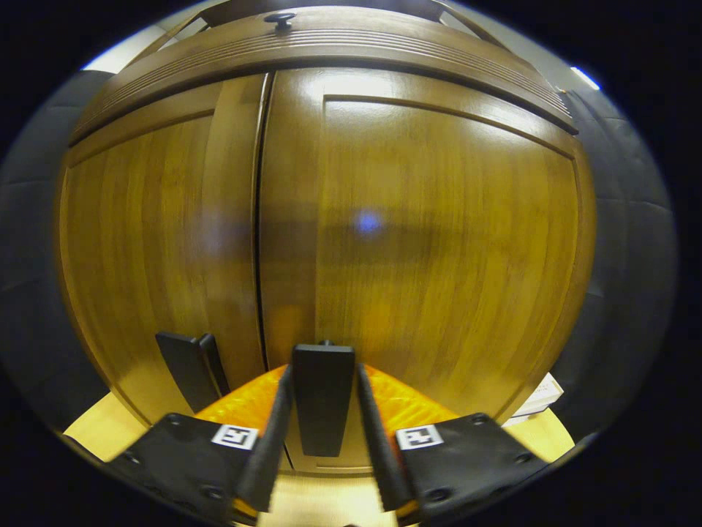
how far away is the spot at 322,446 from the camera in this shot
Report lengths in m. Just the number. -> 0.12
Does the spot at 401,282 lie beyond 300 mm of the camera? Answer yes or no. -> no
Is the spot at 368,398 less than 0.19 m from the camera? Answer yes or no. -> yes
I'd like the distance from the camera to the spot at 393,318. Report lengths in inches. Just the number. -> 5
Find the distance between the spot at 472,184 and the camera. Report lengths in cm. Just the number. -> 12
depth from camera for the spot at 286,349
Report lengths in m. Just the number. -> 0.13
